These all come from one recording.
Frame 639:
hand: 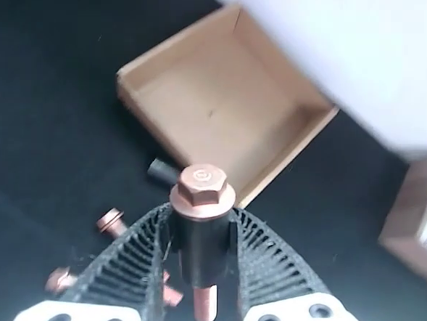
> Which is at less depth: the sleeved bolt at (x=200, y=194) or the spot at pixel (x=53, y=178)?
sleeved bolt at (x=200, y=194)
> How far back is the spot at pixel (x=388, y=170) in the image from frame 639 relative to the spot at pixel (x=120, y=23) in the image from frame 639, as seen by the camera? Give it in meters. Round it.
0.07
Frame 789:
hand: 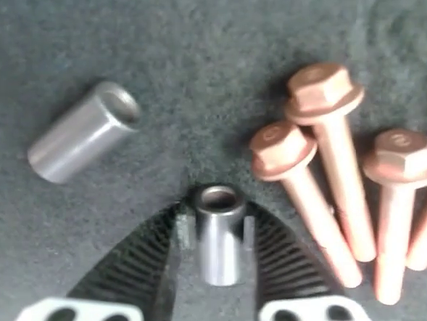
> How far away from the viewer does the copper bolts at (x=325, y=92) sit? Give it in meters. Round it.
0.11
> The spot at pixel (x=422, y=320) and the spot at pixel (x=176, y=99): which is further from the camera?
spot at pixel (x=422, y=320)
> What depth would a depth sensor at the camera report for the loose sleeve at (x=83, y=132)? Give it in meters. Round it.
0.12
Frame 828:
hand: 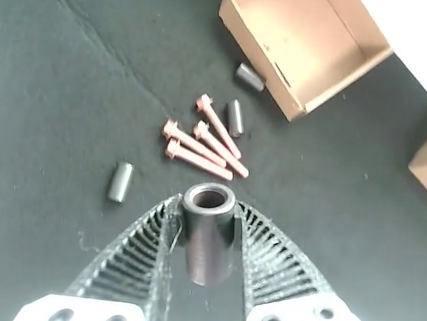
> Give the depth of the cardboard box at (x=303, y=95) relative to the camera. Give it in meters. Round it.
0.41
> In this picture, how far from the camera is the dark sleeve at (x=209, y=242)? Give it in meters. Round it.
0.12
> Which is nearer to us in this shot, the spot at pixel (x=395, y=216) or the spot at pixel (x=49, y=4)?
spot at pixel (x=49, y=4)
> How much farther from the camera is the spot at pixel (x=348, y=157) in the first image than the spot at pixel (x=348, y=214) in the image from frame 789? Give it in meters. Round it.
0.26
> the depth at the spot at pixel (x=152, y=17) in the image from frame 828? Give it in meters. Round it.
0.40
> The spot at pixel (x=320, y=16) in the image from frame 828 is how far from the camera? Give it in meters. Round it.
0.44
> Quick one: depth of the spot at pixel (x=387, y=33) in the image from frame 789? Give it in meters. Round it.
0.11
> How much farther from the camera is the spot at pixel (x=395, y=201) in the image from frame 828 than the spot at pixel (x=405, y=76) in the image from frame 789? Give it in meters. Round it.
0.32
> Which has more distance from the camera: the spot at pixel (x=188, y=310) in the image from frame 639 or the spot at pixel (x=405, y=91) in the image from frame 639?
spot at pixel (x=405, y=91) in the image from frame 639
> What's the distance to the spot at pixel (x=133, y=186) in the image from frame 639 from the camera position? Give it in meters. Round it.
0.30
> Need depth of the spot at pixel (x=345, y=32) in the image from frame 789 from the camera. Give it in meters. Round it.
0.11
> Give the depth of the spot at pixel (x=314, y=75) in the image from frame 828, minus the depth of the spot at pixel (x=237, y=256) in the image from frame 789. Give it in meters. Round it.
0.30
